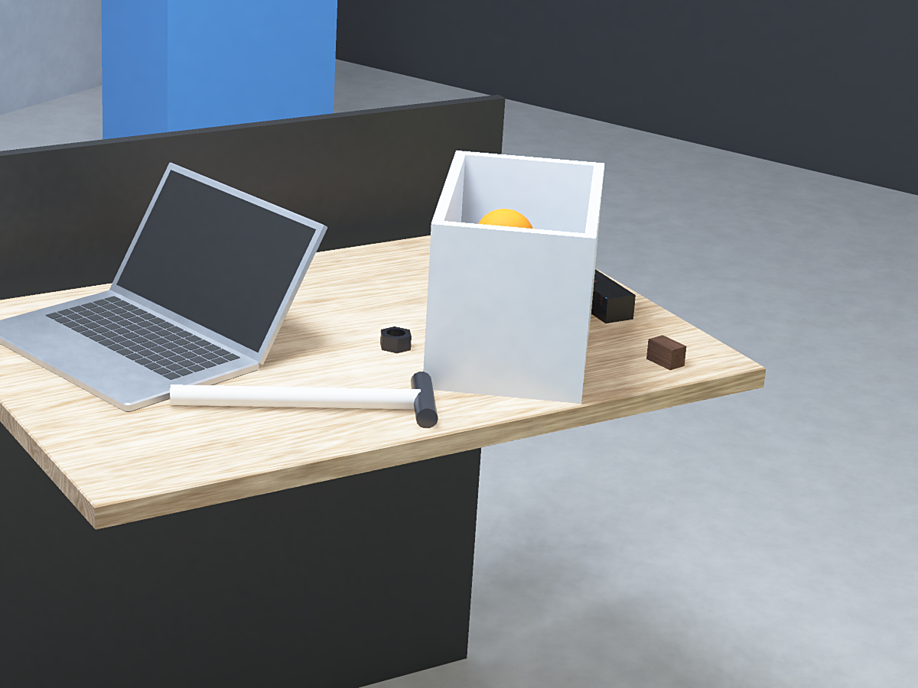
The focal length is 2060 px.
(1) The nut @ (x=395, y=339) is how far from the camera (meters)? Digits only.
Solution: 2.67
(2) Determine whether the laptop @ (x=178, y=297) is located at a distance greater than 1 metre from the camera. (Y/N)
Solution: Y.
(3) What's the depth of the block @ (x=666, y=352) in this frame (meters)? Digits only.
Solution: 2.68
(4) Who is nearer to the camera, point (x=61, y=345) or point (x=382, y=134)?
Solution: point (x=61, y=345)
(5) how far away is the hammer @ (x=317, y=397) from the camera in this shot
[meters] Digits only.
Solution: 2.49
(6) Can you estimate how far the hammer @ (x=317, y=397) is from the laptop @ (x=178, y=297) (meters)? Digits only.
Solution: 0.32
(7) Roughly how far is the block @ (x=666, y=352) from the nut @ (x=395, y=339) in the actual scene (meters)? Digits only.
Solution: 0.35
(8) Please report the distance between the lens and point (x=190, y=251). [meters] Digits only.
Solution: 2.73
